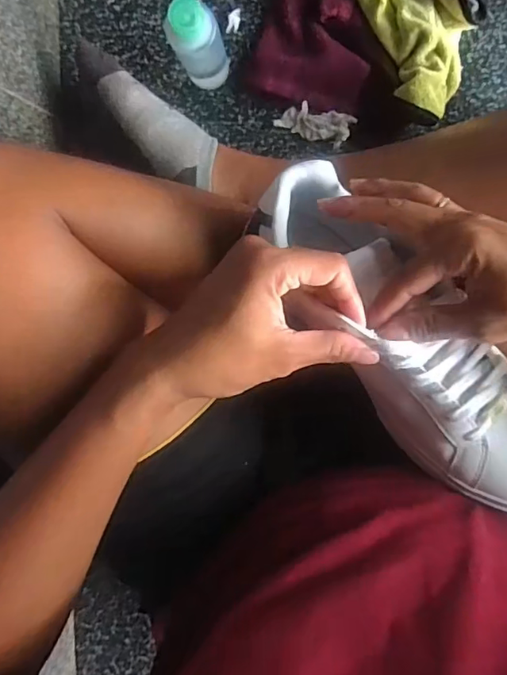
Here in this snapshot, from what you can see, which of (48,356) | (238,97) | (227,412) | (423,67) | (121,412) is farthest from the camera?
(238,97)

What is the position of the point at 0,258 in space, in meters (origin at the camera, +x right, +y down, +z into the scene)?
(-0.148, -0.047, 0.309)

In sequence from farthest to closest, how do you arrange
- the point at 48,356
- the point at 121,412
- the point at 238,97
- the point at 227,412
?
1. the point at 238,97
2. the point at 227,412
3. the point at 48,356
4. the point at 121,412

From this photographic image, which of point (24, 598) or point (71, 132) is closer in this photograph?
point (24, 598)

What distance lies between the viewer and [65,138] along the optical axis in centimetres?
56.1

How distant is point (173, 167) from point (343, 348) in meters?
0.271

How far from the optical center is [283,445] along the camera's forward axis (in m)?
0.425

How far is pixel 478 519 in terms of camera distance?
1.113ft

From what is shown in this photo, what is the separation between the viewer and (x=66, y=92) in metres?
0.545

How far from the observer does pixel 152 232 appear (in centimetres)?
36.7

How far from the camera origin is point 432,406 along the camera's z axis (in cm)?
34.1

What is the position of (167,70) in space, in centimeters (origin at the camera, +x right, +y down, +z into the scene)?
(-9.1, -28.1, 53.4)

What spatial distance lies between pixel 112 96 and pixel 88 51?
0.047 metres

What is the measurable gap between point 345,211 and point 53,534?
265 millimetres

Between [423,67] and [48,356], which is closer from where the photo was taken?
[48,356]

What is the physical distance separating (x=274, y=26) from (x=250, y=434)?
1.311 feet

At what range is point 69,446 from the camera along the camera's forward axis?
32.2 cm

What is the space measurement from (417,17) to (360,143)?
0.411 feet

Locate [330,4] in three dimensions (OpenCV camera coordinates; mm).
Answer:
(75, -325, 487)

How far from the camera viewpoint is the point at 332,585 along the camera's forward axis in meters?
0.293

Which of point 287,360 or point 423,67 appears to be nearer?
point 287,360

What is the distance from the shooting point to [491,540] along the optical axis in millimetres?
327

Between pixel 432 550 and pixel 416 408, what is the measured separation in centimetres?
8.7
